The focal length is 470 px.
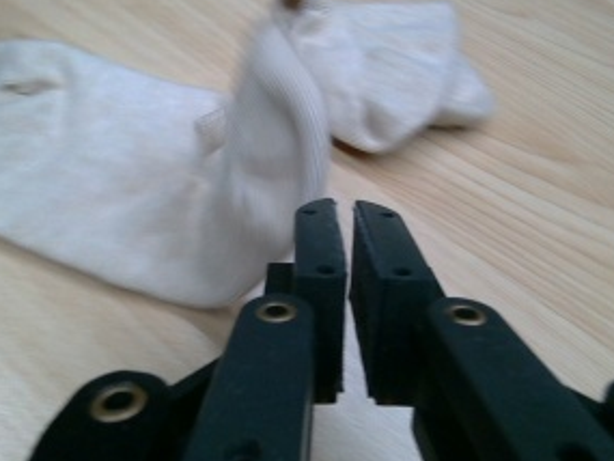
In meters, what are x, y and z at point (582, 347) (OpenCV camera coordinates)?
(0.087, 0.037, 0.148)

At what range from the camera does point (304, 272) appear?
0.251 ft

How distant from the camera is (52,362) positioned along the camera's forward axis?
4.60 inches

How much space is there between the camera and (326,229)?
9.0 cm

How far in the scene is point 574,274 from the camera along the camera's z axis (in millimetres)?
164

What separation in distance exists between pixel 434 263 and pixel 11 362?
0.407 ft

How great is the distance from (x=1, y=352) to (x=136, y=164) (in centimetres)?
6.5

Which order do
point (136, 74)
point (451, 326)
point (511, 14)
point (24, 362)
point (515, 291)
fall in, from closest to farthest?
point (451, 326), point (24, 362), point (515, 291), point (136, 74), point (511, 14)

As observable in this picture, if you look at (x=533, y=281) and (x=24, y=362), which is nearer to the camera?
(x=24, y=362)

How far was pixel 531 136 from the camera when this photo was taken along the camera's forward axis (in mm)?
205

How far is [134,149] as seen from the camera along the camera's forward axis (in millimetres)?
153

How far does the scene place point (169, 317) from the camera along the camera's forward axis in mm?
125

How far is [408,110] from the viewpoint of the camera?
0.559 feet

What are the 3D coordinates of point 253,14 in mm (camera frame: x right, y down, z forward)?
(-25, -103, 220)

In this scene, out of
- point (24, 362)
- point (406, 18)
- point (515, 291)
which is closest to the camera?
point (24, 362)

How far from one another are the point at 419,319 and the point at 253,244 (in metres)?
0.056

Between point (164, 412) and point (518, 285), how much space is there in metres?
0.134

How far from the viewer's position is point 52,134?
0.149 metres

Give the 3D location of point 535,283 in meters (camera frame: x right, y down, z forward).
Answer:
(0.078, 0.018, 0.159)

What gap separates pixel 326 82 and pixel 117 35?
9.1 centimetres

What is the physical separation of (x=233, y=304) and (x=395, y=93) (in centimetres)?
10.3

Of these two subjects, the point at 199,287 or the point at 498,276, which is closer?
the point at 199,287

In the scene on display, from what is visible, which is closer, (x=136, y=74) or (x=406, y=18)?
(x=136, y=74)
